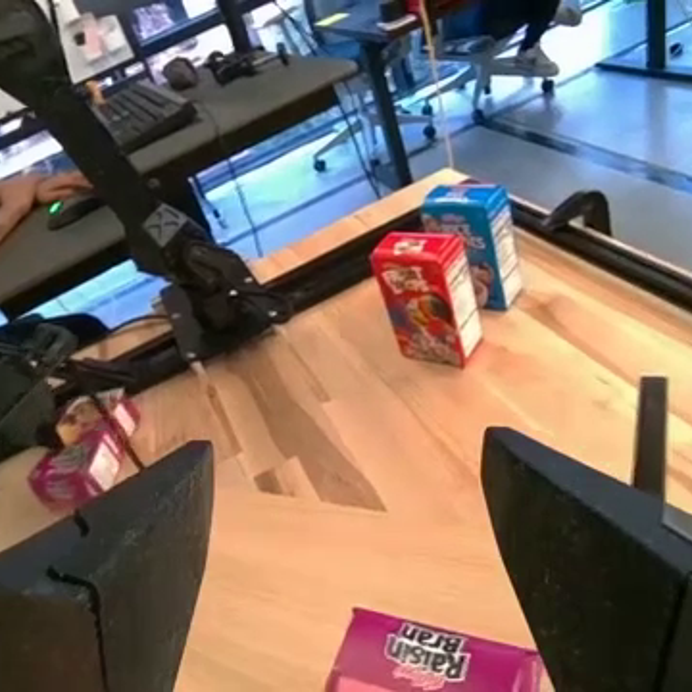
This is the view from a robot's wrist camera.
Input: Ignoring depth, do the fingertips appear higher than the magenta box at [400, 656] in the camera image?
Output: yes
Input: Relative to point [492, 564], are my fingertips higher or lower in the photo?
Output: higher
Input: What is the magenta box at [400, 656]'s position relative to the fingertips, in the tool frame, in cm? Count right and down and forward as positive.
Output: 3, 13, 7
